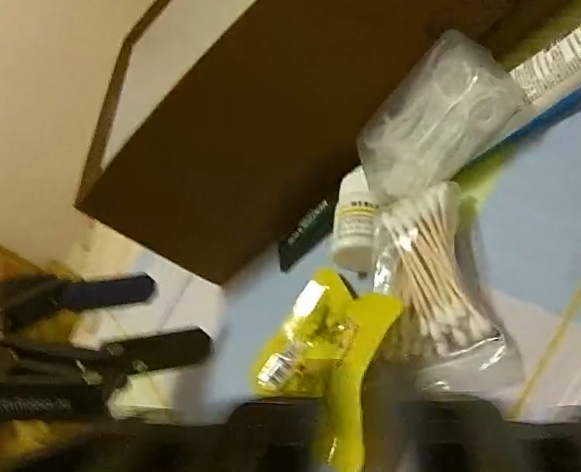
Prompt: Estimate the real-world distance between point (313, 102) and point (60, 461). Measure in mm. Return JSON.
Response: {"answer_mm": 259}

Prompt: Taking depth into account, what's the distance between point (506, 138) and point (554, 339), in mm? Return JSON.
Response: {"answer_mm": 105}

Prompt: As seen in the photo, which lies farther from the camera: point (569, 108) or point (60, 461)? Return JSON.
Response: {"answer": "point (569, 108)"}

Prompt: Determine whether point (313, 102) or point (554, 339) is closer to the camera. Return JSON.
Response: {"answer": "point (554, 339)"}

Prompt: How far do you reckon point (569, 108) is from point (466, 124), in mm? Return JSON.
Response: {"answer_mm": 53}

